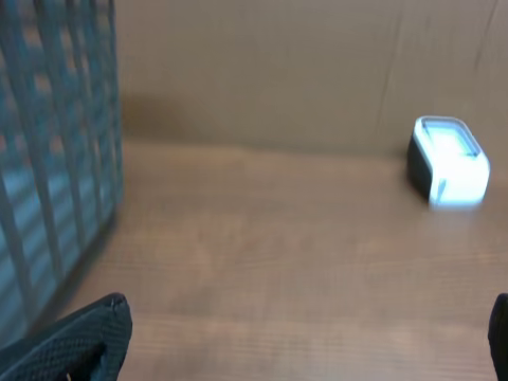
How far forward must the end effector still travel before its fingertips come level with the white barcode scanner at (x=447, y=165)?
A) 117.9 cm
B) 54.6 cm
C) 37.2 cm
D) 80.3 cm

C

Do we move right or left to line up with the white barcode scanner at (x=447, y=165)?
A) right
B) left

A

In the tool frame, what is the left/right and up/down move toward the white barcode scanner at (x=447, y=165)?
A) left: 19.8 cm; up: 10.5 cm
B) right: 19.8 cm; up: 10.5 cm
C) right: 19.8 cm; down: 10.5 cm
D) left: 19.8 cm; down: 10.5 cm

C

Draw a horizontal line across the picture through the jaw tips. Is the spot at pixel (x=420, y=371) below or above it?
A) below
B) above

A

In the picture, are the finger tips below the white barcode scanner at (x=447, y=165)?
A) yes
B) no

A

